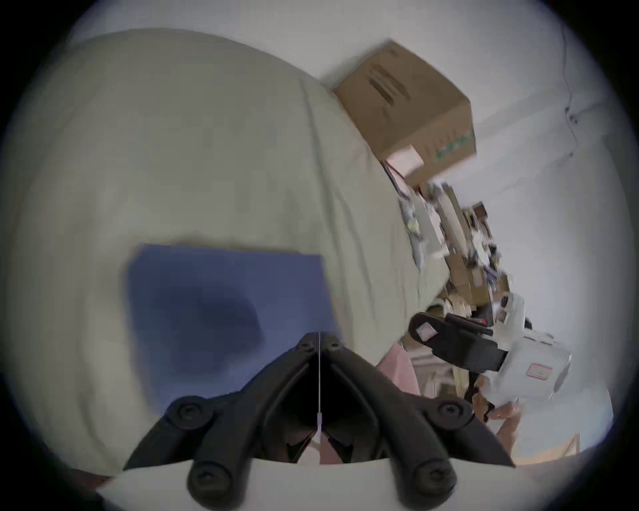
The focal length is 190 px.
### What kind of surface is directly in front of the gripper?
A pale, fabric-covered surface, like a bed

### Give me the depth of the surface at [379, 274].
15.3 in

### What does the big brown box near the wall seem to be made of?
Cardboard

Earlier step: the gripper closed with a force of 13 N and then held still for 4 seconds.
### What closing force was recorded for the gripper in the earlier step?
13 N

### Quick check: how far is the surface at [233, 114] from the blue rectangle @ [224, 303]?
13.0 in

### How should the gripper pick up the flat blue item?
Pinch it gently by an edge or corner and lift it slowly.

